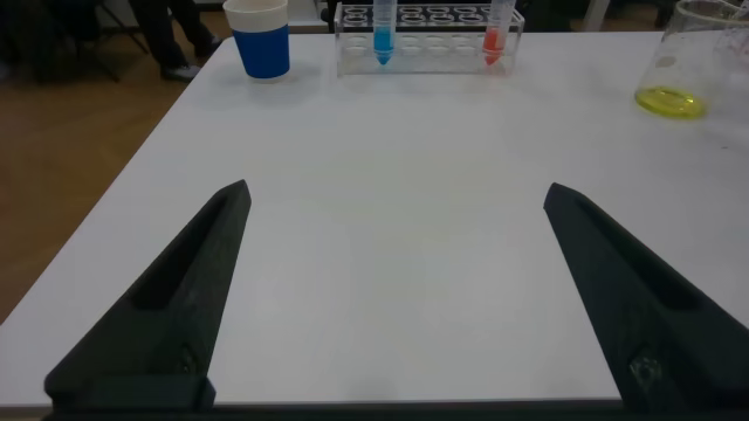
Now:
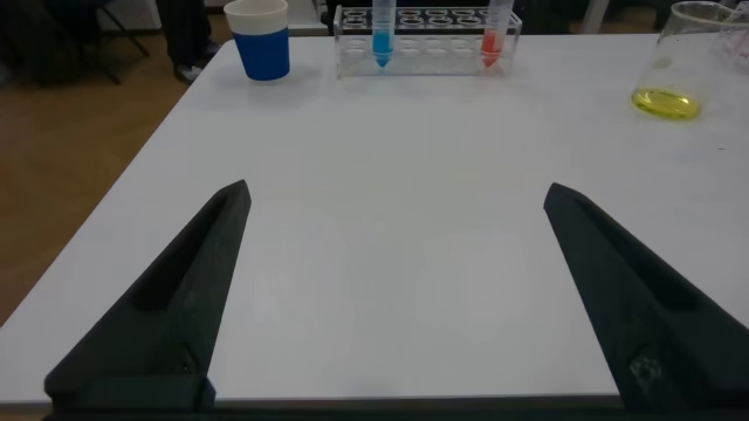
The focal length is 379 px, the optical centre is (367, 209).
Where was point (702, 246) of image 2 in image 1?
[707, 246]
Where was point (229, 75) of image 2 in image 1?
[229, 73]
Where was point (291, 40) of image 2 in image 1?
[291, 37]
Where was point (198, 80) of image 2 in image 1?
[197, 78]
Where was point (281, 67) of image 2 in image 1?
[281, 65]
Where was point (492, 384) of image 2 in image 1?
[495, 386]
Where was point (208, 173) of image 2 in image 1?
[208, 172]
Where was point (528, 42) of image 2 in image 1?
[530, 40]
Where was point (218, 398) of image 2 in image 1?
[217, 399]
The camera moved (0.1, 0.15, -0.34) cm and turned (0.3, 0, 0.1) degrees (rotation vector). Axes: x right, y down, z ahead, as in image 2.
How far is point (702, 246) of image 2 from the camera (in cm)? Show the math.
Match in image 1: (707, 246)
Lens distortion: small
Corrected for the turn = (707, 246) rotated by (-0.3, 0, -0.1) degrees = (707, 247)
Parallax in x = 707 - 702 = 5 px, too small to triangulate
Estimated depth ~ 29.3 cm
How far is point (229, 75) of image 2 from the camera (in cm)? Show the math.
Match in image 1: (229, 73)
Lens distortion: small
Corrected for the turn = (229, 73) rotated by (-0.3, 0, -0.1) degrees = (229, 75)
Parallax in x = 229 - 229 = 0 px, too small to triangulate
Estimated depth ~ 52.3 cm
